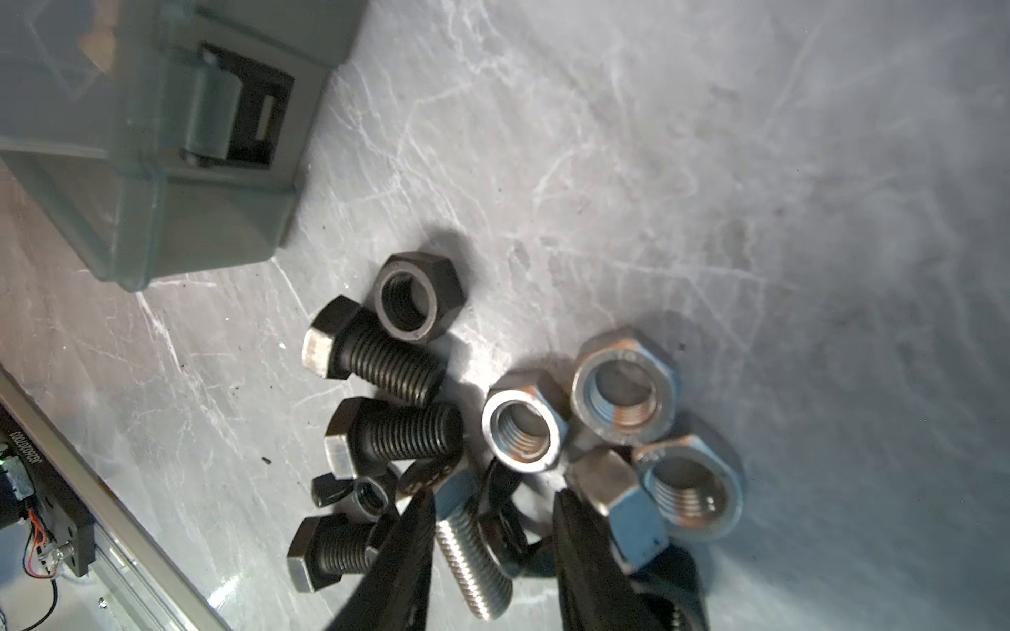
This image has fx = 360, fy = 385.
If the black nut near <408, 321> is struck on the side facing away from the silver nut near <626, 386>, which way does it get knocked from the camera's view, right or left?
Right.
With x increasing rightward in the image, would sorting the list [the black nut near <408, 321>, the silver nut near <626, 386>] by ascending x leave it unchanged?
Yes.
